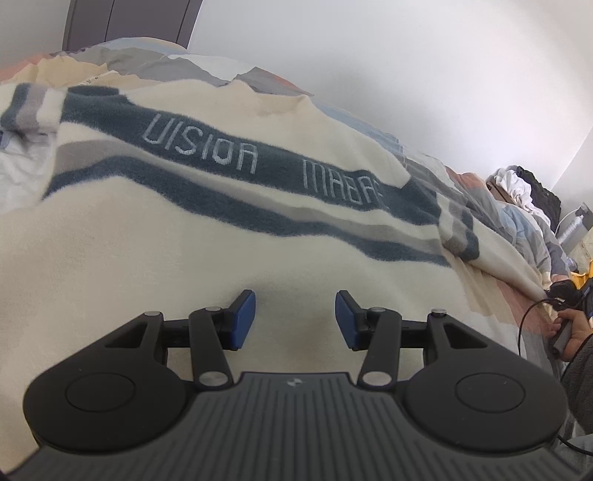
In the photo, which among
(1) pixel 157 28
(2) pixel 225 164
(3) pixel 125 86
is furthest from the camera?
(1) pixel 157 28

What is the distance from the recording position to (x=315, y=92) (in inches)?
42.31

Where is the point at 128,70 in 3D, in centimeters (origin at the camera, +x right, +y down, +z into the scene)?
(-31.5, -31.7, 39.0)

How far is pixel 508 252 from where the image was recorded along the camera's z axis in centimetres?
45.8

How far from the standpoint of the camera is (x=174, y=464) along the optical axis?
3.5 centimetres

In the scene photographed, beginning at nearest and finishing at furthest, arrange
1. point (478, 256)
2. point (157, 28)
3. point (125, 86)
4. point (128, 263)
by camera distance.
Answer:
point (128, 263) → point (125, 86) → point (478, 256) → point (157, 28)

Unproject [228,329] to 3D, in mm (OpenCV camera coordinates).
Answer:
(-25, 35, 101)

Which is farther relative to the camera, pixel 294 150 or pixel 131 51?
pixel 131 51

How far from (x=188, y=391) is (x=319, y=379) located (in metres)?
0.031

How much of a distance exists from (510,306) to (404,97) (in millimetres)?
990

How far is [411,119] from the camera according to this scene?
43.50 inches

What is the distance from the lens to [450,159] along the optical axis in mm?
1207

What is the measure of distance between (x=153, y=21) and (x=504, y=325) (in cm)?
153.1

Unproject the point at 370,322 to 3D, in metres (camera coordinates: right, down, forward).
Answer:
(0.029, 0.033, 0.105)

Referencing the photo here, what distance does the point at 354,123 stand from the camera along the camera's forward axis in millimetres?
600

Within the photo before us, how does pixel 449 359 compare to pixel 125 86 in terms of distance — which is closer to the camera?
pixel 449 359

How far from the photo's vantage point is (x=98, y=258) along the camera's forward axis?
0.475ft

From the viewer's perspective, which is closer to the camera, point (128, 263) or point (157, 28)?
point (128, 263)

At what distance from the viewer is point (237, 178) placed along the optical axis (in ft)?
0.919

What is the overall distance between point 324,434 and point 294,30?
1.215m

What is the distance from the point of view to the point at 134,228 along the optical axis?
16.7 centimetres

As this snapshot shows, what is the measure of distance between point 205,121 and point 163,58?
0.346 metres

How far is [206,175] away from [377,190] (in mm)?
240
